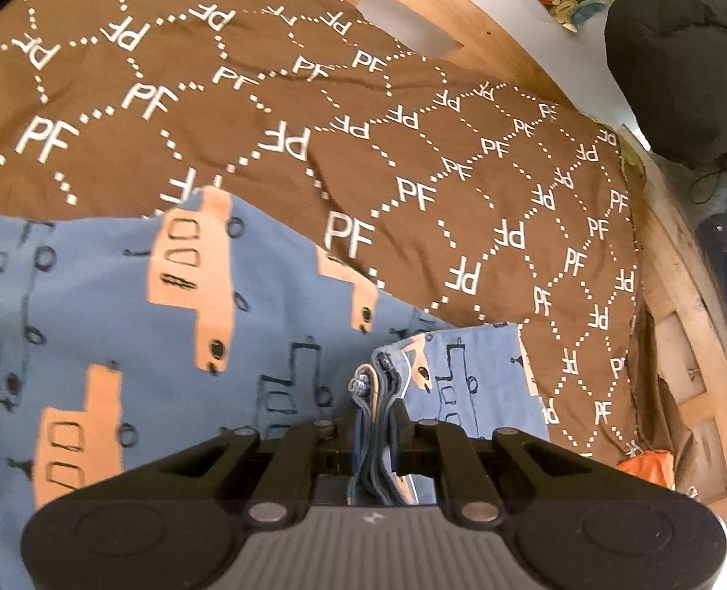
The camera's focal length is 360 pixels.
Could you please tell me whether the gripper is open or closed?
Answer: Closed, pinching fabric
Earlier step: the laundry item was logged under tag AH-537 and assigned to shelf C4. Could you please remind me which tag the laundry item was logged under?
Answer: AH-537
How far is the blue pants at <127, 293> from me, looking through this camera in millimetres?
Answer: 132
the depth at the point at <323, 154> in millimetres?
Answer: 229
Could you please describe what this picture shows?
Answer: A gripper is pinching a fold of blue patterned fabric that lies on a brown quilted cover with a white letter print.
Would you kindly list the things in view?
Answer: There is a black gripper, blue patterned fabric, a brown printed quilted cover, part of a wooden frame, a dark item at the upper right and a small orange item.
Which lies at the greater depth: the brown quilt at <420, 142> or the point at <618, 206>?
Answer: point at <618, 206>
